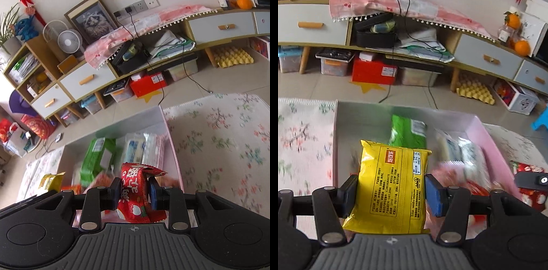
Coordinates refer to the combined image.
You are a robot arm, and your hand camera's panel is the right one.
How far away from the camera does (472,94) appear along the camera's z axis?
1228mm

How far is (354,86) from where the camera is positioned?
972 millimetres

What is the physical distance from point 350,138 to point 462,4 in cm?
118.9

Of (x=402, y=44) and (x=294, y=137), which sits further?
(x=402, y=44)

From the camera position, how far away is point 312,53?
90.2 cm

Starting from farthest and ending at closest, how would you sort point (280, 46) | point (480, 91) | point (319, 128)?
point (480, 91)
point (280, 46)
point (319, 128)

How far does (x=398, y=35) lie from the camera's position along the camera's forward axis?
3.099 ft

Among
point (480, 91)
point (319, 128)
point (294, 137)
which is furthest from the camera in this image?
point (480, 91)

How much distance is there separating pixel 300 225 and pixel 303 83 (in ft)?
2.94

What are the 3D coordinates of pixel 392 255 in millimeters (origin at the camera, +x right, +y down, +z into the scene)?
(-5, 36, 52)

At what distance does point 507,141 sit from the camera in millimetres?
424

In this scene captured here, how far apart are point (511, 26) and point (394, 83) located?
0.82m

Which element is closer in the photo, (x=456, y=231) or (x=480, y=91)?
(x=456, y=231)

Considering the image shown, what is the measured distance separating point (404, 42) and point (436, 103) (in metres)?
0.36

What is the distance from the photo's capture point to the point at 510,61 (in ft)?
3.52

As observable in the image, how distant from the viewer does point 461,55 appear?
3.301ft

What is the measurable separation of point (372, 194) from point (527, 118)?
5.012 ft

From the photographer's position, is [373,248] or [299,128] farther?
[299,128]

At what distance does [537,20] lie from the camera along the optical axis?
3.046 ft

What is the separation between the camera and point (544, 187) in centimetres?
15.4

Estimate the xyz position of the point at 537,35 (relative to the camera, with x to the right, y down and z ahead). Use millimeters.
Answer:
(787, -601, 948)

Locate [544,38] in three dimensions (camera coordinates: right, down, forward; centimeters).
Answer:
(84.3, -58.5, 94.6)

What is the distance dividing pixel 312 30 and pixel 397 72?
1.735 ft
